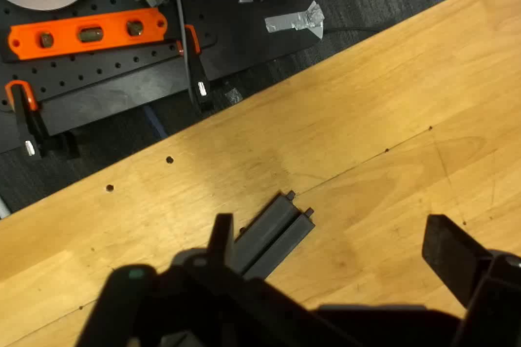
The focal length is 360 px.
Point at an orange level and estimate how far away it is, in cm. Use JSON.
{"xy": [64, 36], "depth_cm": 45.9}
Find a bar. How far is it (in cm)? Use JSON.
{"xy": [267, 236], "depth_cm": 47.5}
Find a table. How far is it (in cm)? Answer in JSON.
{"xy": [339, 97], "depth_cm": 45.9}
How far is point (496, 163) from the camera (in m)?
0.504
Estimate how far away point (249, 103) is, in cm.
44.5
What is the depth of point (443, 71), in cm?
47.2
